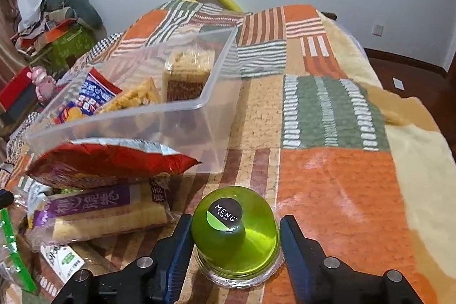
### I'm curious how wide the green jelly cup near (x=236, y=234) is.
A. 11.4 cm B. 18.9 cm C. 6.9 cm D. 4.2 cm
D. 4.2 cm

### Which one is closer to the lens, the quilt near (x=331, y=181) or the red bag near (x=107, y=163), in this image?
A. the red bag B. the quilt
A. the red bag

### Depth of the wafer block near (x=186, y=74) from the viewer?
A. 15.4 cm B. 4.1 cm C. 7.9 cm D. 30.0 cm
A. 15.4 cm

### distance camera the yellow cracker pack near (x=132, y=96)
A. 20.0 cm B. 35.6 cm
A. 20.0 cm

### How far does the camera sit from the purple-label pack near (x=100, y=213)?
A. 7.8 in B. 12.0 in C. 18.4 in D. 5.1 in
D. 5.1 in

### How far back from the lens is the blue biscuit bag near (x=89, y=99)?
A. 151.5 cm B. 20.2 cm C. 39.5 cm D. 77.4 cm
B. 20.2 cm

